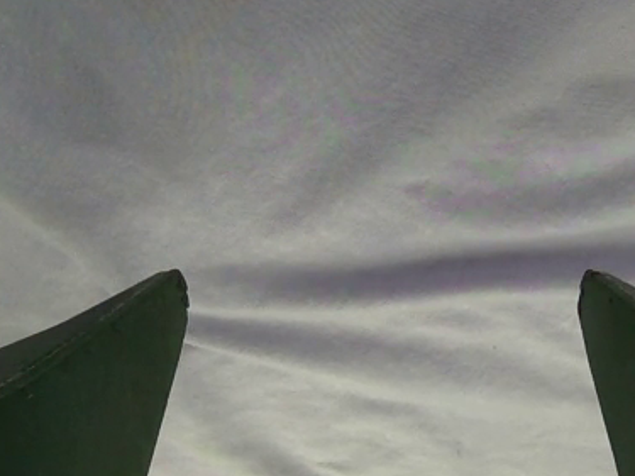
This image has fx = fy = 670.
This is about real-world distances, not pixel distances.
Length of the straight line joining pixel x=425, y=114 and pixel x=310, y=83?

2.8 cm

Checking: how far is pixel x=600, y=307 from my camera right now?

13.1 cm

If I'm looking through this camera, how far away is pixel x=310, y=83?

15.2 cm

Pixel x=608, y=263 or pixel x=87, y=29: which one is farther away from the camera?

pixel x=608, y=263

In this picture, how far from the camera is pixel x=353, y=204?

17.3 cm

